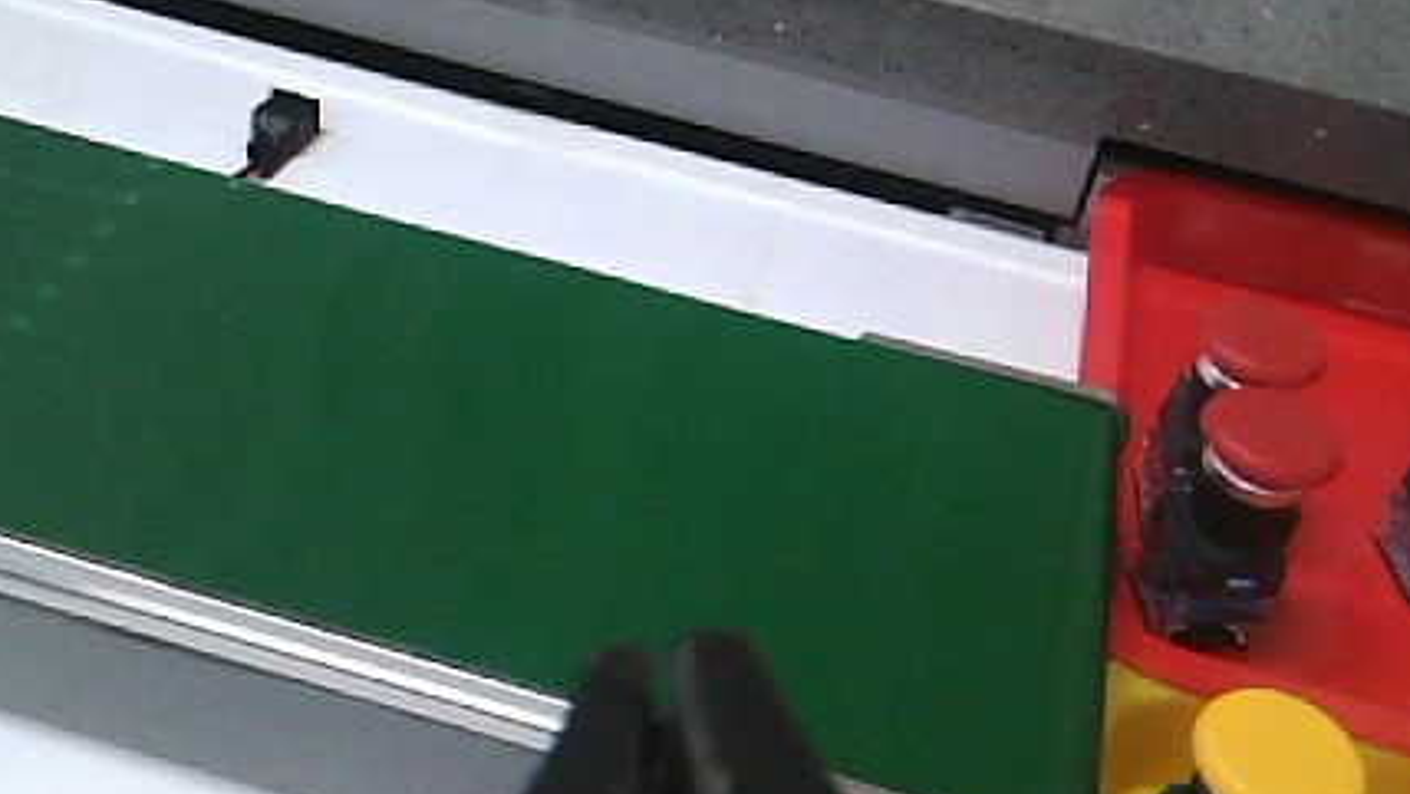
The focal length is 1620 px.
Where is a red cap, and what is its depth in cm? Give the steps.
Location: (1256, 344)
Edges: (1203, 332), (1325, 357)
Size in the image = √((1325 - 1203)² + (357 - 332)²) = 125 px
Real size ≈ 3.5 cm
Distance from the camera = focal length · real size / size in the image = 1620 · 3.5 / 125 = 45.4 cm
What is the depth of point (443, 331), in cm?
45.1
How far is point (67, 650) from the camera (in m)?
0.441
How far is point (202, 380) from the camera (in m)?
0.426
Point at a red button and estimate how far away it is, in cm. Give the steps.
Location: (1273, 436)
Edges: (1205, 427), (1341, 454)
Size in the image = √((1341 - 1205)² + (454 - 427)²) = 139 px
Real size ≈ 3.6 cm
Distance from the camera = focal length · real size / size in the image = 1620 · 3.6 / 139 = 42.0 cm
